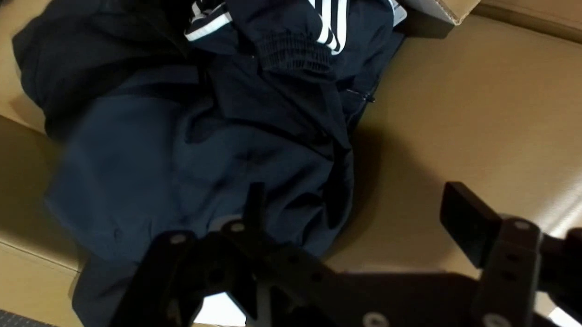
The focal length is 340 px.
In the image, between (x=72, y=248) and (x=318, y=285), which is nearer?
(x=318, y=285)

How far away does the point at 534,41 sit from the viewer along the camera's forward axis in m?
0.416

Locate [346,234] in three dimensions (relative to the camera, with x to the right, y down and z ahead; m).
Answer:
(0.077, 0.099, 0.476)

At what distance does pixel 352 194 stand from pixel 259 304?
405 mm

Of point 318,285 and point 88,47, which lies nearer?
point 318,285

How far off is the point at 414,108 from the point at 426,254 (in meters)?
0.200

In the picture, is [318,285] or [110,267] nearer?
[318,285]

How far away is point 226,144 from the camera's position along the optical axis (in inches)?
16.14

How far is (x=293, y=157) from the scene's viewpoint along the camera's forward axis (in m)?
0.438

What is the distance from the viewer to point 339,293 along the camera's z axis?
0.249ft

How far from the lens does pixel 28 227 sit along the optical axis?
1.323 feet

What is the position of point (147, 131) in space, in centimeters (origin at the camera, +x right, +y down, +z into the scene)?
(-16.6, -3.6, 39.5)

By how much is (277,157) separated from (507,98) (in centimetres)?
28.7

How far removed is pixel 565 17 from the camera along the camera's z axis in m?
0.405

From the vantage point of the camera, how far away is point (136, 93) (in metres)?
0.405

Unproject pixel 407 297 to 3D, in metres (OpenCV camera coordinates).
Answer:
(0.030, 0.034, 0.086)

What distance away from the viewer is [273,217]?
0.428 m

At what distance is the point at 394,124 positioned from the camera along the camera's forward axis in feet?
1.609

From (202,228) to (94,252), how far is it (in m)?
0.117

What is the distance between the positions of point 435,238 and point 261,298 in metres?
0.358
